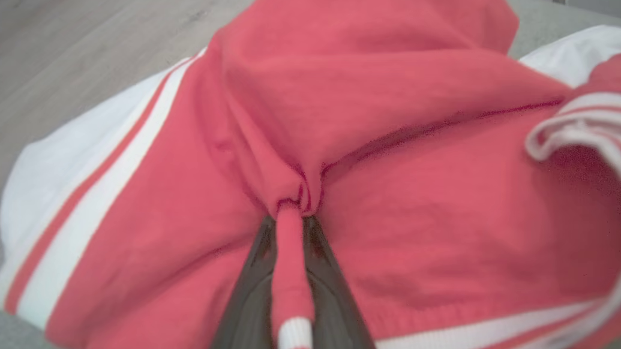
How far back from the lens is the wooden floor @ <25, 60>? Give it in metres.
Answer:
0.786
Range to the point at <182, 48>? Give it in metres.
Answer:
0.820
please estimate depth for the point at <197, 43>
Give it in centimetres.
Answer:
83.3
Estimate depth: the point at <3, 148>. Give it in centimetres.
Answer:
60.9
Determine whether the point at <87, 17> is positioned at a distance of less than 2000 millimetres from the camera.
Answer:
Yes.
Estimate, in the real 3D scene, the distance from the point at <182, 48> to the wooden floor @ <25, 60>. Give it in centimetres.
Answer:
46.6
